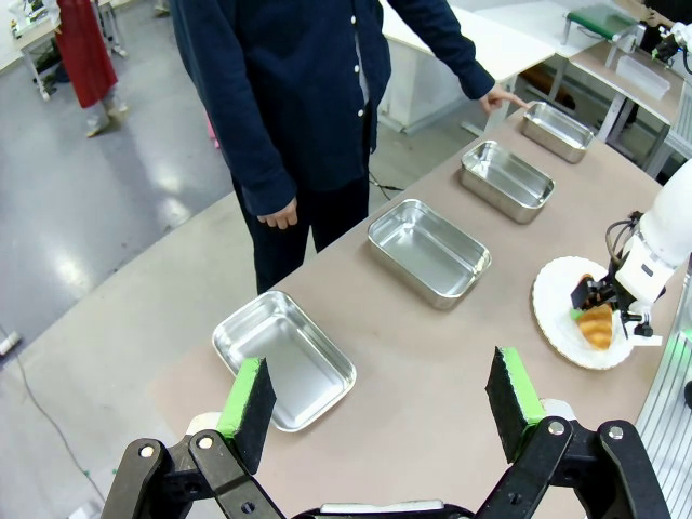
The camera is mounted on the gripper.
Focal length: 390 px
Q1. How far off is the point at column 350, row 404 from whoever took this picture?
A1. approximately 53.1 centimeters

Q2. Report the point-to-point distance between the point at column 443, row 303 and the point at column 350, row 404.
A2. approximately 21.6 centimeters

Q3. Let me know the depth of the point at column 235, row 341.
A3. approximately 56.2 centimeters

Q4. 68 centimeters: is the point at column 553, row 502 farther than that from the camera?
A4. no

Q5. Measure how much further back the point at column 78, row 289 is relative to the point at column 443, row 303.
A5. approximately 102.7 centimeters

